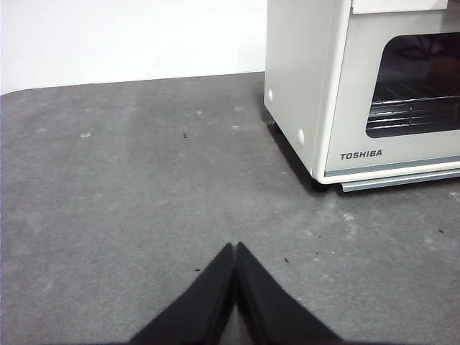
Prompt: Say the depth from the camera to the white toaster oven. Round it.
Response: 27 centimetres.

